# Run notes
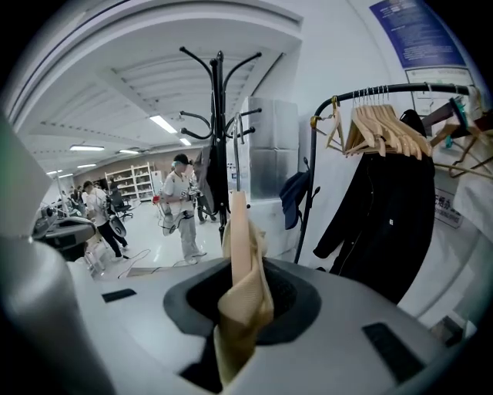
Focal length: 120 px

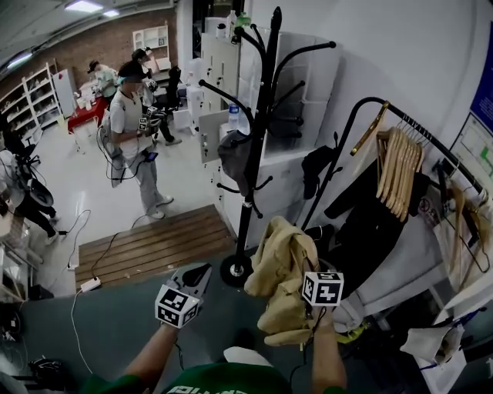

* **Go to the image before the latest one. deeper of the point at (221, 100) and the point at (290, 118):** The point at (290, 118)
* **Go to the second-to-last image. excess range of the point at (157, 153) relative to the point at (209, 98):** 2.585 m
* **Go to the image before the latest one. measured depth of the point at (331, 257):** 0.618 m
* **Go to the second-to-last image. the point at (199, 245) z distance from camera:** 2.237 m
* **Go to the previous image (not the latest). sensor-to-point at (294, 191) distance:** 0.518 m
